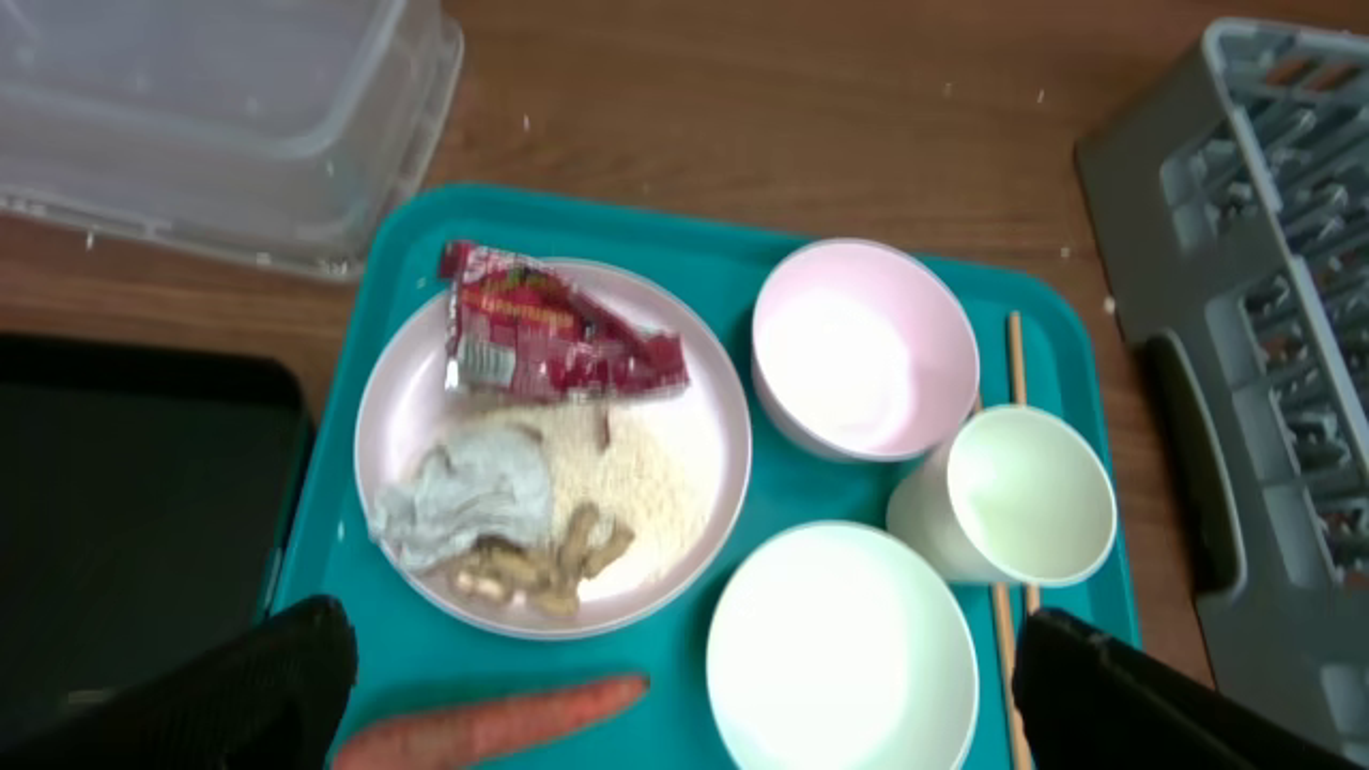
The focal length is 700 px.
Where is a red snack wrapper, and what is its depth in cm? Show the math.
Location: (544, 345)
Edges: (450, 315), (682, 344)
Span in pixels = sqrt((682 - 450)**2 + (344 - 315)**2) = 234 px
Physical span ~ 10.9 cm
Distance from the camera = focal length * physical span / span in pixels = 700 * 10.9 / 234 = 32.6 cm
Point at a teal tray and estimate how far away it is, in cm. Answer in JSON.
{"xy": [435, 664], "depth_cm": 30.3}
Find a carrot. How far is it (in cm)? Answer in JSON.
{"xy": [458, 736], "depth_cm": 27.4}
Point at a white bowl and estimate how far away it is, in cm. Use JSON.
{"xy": [843, 670], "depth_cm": 32.8}
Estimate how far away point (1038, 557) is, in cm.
30.9
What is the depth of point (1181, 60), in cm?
40.7
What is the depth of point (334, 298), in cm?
35.9
